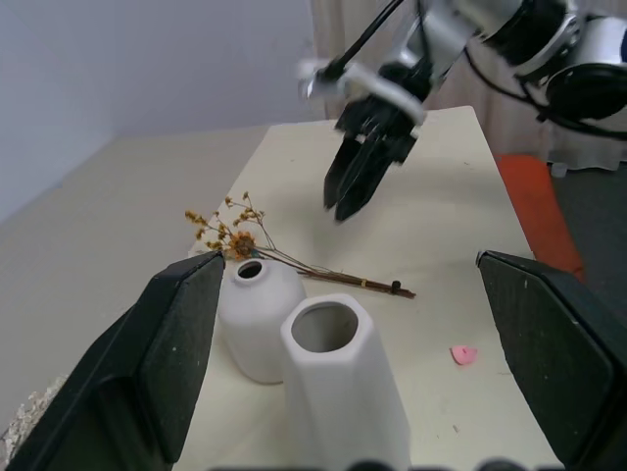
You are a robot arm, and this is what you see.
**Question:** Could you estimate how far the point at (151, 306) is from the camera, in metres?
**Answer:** Estimated at 0.07 metres.

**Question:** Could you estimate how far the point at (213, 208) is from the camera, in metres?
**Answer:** Estimated at 0.56 metres.

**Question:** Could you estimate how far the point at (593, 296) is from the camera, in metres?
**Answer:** Estimated at 0.07 metres.

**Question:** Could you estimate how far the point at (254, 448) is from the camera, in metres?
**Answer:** Estimated at 0.27 metres.

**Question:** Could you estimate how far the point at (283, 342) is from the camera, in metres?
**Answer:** Estimated at 0.17 metres.

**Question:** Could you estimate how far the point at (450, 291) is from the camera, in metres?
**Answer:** Estimated at 0.36 metres.

